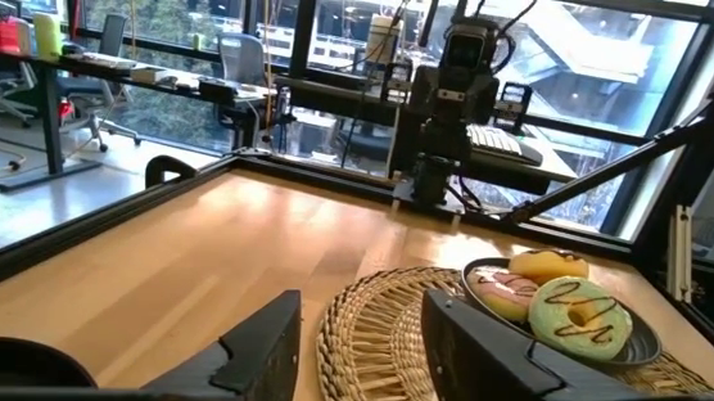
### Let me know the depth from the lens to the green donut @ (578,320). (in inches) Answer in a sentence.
From where the picture was taken, the green donut @ (578,320) is about 15.4 inches away.

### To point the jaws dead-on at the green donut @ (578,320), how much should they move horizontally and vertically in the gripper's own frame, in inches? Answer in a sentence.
To line the gripper up with the green donut @ (578,320) in its own frame, it should move 9.0 inches right and 6.1 inches down.

